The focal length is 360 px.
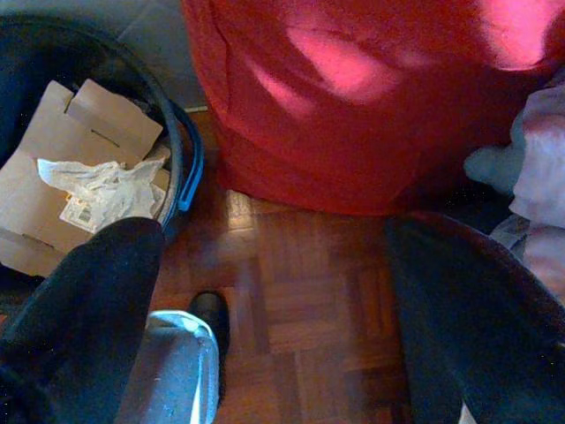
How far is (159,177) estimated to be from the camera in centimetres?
46.3

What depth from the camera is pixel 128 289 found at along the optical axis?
0.08 metres

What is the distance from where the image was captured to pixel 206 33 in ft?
0.79

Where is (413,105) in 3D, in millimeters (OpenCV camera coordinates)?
(109, -83, 289)

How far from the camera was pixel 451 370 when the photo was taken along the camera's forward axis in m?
0.08

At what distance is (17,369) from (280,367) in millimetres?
620

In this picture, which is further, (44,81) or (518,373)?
(44,81)

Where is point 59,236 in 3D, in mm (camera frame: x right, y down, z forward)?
(-288, 38, 464)

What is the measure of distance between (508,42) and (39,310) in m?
0.24

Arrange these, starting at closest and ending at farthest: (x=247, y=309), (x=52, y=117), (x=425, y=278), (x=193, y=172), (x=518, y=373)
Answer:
(x=518, y=373) → (x=425, y=278) → (x=193, y=172) → (x=52, y=117) → (x=247, y=309)

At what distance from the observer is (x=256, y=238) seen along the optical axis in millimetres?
630

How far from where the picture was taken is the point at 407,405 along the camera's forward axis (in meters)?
0.63

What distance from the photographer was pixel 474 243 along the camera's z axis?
73 millimetres

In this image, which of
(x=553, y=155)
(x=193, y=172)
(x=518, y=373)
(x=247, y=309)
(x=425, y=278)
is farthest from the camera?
(x=247, y=309)

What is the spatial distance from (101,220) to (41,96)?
0.17 m

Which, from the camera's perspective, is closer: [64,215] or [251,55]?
[251,55]

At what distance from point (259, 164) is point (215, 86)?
0.14 meters

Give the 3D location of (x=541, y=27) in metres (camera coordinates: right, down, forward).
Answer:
(0.140, -0.096, 0.190)

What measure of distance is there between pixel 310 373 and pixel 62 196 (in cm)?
48.2

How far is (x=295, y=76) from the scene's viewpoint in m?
0.25

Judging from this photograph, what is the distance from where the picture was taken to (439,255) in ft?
0.26

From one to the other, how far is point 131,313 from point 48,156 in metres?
0.48
